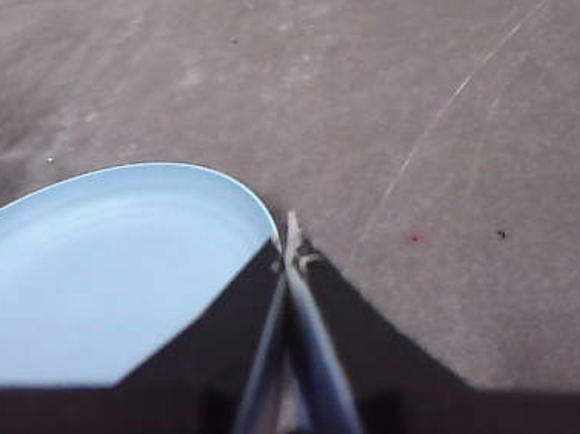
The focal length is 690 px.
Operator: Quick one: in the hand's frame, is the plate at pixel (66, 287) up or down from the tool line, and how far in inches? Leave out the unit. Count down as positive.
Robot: +4.9
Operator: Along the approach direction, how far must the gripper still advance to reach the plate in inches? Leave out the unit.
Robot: 6.7
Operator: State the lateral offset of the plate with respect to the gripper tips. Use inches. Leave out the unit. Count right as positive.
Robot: -4.2
